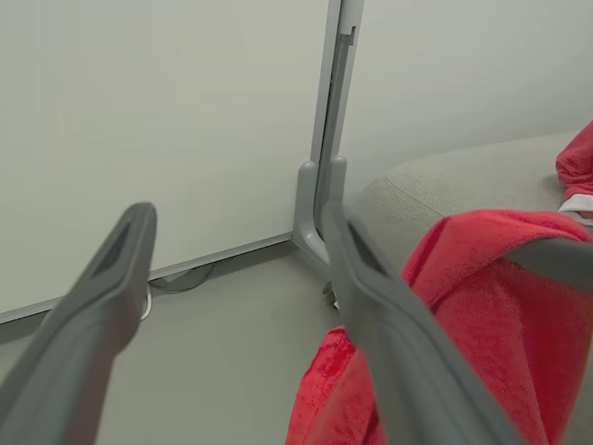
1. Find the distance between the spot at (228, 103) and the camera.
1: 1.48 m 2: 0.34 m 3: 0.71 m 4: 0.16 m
3: 0.71 m
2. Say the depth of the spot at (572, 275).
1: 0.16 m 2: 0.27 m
1: 0.16 m
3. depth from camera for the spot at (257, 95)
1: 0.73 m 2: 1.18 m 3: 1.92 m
1: 0.73 m
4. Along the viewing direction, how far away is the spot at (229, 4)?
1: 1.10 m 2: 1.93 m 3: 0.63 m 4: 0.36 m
3: 0.63 m
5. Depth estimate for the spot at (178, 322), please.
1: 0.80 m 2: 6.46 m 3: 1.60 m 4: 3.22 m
1: 0.80 m
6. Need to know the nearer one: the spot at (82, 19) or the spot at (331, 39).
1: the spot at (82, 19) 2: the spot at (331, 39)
1: the spot at (82, 19)
